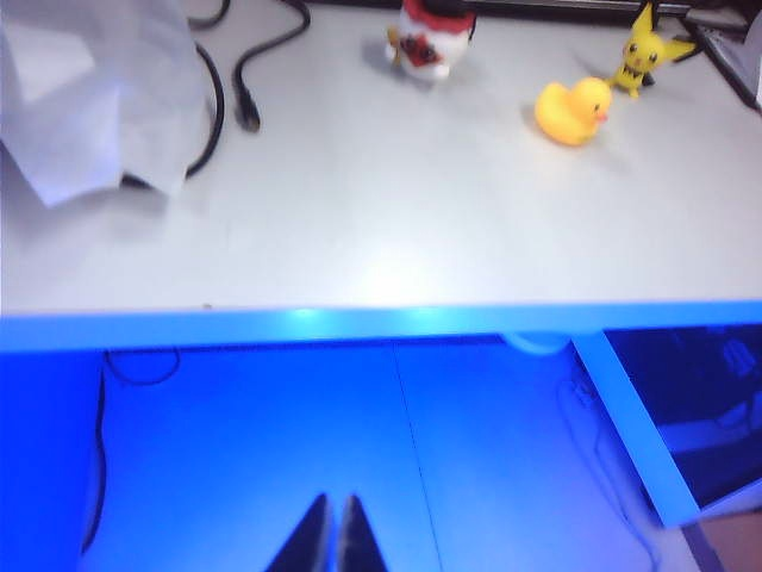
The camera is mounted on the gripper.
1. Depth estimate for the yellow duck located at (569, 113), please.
38 centimeters
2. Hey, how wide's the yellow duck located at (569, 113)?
5 centimeters
